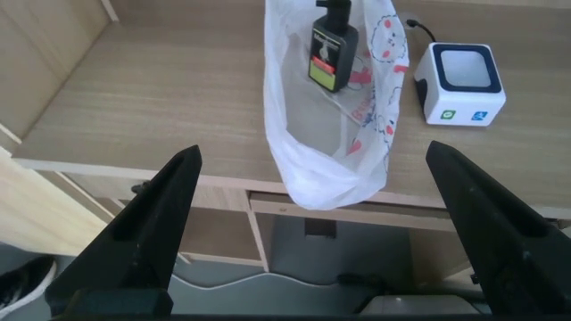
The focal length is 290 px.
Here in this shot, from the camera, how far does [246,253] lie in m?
0.922

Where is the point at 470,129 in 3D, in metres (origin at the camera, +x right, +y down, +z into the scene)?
(0.280, -0.058, 0.440)

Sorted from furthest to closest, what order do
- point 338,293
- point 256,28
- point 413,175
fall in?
point 338,293, point 256,28, point 413,175

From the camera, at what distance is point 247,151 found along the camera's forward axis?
0.412m

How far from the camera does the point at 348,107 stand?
455mm

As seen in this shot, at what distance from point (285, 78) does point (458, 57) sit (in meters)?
0.257

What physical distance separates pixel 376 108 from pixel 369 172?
0.114m

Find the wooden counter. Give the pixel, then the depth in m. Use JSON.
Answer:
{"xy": [161, 98], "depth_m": 0.465}

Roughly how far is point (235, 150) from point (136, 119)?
0.164m

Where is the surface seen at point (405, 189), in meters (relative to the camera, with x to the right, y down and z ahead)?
(0.157, 0.028, 0.383)

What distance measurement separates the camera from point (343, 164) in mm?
366

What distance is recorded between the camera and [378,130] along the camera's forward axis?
345 mm

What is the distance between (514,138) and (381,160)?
0.263 meters

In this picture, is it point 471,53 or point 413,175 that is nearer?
point 413,175

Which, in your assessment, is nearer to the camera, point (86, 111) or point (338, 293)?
point (86, 111)

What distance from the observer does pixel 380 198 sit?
388 mm

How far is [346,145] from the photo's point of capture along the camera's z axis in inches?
16.32

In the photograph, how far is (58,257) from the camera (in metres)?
1.076
